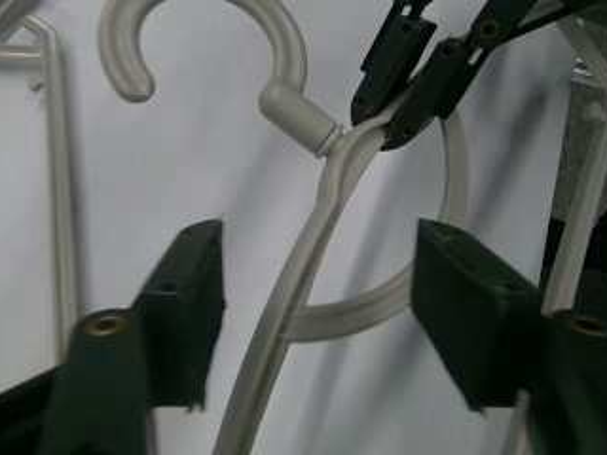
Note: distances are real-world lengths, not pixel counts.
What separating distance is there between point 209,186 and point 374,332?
117 mm

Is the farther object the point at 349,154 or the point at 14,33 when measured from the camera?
the point at 14,33

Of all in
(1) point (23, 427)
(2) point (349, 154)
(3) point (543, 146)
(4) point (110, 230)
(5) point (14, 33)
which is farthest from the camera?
(5) point (14, 33)

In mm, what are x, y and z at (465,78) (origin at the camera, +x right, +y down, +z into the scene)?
(52, -48, 135)

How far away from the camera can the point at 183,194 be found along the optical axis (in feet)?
0.738

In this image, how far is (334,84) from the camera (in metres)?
0.260

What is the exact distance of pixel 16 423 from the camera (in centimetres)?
6.0

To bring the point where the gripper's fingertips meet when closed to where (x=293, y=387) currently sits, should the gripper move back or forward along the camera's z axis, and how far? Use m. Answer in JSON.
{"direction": "forward", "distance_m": 0.074}

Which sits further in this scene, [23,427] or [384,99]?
[384,99]

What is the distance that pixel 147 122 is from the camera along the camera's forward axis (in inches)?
9.59

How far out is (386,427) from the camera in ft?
0.600

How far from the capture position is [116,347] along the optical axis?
0.062 m

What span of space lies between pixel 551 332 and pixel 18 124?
0.287 meters

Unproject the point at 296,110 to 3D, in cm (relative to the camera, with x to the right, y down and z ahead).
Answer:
(-0.2, -3.7, 13.0)

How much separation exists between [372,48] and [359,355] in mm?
132

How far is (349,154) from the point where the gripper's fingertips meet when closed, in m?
0.041

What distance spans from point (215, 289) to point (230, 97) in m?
0.191

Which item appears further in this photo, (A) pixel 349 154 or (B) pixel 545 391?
(A) pixel 349 154

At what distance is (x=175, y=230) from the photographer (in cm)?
21.6

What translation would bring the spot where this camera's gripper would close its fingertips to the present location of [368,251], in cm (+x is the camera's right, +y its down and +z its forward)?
(3.1, 0.6, 10.3)

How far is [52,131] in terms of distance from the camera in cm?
22.9

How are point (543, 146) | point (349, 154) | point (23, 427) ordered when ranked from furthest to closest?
1. point (543, 146)
2. point (349, 154)
3. point (23, 427)

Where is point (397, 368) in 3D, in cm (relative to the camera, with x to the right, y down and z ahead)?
(4.3, 6.5, 19.3)

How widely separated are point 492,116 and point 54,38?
0.922 feet

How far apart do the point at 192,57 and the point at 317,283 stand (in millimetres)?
171

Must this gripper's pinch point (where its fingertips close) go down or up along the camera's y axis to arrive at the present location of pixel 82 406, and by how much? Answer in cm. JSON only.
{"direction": "down", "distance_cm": 1.7}

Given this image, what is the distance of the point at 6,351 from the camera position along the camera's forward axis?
0.612 feet
